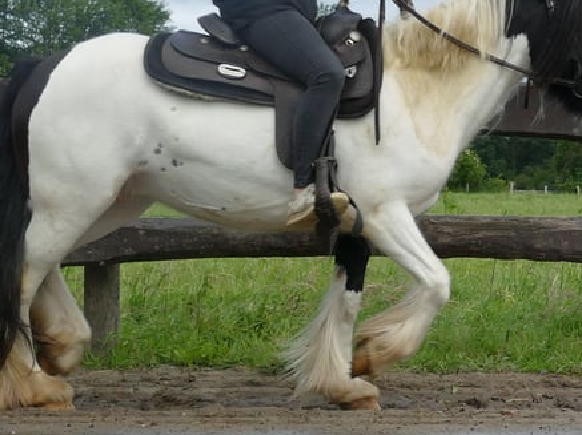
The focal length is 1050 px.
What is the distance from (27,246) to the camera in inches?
215

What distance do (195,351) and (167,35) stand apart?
2098 millimetres

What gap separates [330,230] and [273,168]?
433 millimetres

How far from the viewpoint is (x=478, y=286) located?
8.57m

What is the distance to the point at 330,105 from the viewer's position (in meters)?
5.14

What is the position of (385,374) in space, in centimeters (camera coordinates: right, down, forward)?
(56, 93, 622)

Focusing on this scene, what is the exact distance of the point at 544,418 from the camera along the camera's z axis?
496 centimetres

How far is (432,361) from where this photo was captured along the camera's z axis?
6.49 meters

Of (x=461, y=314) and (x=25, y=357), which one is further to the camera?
(x=461, y=314)

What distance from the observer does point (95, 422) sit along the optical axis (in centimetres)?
475

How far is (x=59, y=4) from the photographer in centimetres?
4786

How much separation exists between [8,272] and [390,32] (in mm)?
2378

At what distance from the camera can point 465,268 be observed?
1037 centimetres

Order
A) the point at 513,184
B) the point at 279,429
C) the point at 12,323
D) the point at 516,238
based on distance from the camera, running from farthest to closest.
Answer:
the point at 513,184 > the point at 516,238 > the point at 12,323 > the point at 279,429

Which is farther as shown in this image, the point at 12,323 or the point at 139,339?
the point at 139,339

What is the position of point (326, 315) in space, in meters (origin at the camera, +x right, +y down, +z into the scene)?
(0.19, 0.53, 5.66)

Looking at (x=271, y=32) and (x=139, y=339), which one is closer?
(x=271, y=32)

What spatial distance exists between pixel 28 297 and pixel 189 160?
3.75 ft

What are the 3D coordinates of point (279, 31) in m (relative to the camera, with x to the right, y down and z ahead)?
(-0.06, -0.93, 5.28)

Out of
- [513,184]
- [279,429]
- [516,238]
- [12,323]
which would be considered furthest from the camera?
[513,184]

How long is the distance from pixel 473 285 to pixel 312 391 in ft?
11.2

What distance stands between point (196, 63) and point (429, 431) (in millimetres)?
2147

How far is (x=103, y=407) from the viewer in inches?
211
